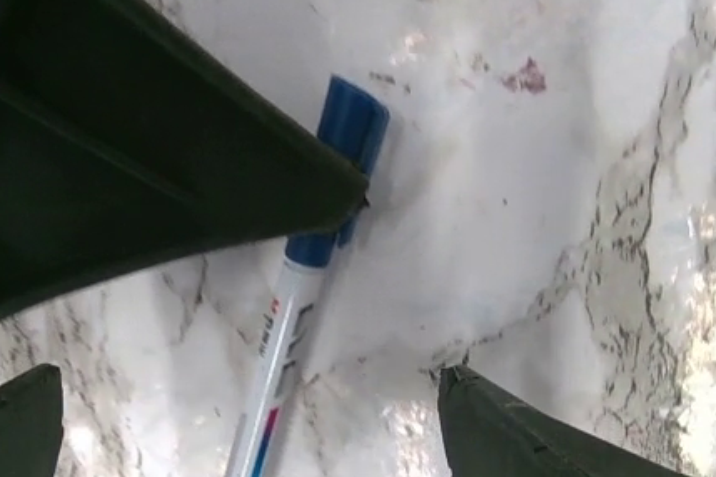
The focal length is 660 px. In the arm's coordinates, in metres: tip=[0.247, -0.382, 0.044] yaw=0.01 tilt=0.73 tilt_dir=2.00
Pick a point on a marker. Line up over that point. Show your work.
Marker: at (267, 426)
Going straight down, the gripper lands at: (287, 353)
Gap right in the image ≈ -0.005 m
Gap up in the image ≈ -0.022 m
Image right, in the arm's axes = (cos(yaw), sin(yaw)) = (cos(0.01), sin(0.01)) = (1.000, 0.010)
Image up, in the arm's axes = (-sin(yaw), cos(yaw)) = (-0.010, 1.000)
Move = gap right * image right + gap up * image up = -0.005 * (1.000, 0.010) + (-0.022) * (-0.010, 1.000) = (-0.005, -0.022) m
New position = tip + move = (0.247, -0.382) + (-0.005, -0.022) = (0.242, -0.404) m
Distance to move = sqrt((-0.005)^2 + (-0.022)^2) = 0.023 m
Lined up to begin with (within 0.02 m)? 0.023 >= 0.02, so no
